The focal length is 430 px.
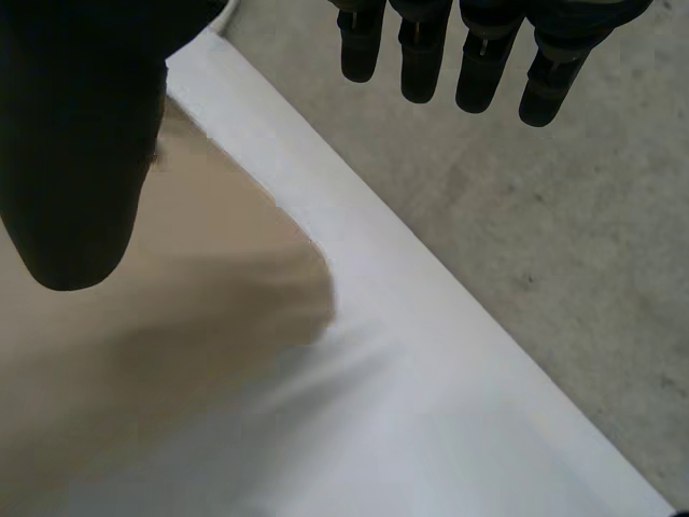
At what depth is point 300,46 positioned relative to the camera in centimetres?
79.9

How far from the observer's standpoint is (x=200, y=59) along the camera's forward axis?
2.173 feet

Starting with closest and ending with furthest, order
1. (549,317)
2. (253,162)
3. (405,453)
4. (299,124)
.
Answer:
(405,453), (253,162), (549,317), (299,124)

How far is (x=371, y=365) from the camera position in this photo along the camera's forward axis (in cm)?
33.3

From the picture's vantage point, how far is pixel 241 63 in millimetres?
817

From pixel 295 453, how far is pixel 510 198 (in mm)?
510

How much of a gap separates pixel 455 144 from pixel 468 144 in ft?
0.066

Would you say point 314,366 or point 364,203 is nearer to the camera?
point 314,366

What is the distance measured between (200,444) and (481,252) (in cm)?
53.1

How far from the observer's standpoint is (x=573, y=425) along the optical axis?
0.520 meters

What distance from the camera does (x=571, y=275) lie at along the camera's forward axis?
57.9cm

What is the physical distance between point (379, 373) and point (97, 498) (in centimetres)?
21.1

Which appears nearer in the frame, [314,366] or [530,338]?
[314,366]

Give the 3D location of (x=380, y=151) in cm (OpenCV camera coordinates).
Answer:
(6.8, -17.6, 72.3)

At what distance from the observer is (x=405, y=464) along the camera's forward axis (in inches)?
10.82

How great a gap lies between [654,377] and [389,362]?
0.407 meters

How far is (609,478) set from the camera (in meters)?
0.468

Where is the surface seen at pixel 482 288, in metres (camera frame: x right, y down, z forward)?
(0.216, 0.050, 0.644)

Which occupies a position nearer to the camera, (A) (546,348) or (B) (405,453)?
(B) (405,453)

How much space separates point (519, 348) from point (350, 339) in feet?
1.221

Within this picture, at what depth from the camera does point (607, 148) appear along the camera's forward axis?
1.801ft

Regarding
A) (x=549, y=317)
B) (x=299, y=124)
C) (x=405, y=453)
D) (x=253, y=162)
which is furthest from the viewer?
(x=299, y=124)

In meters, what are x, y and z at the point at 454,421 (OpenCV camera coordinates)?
(0.095, 0.138, 0.350)
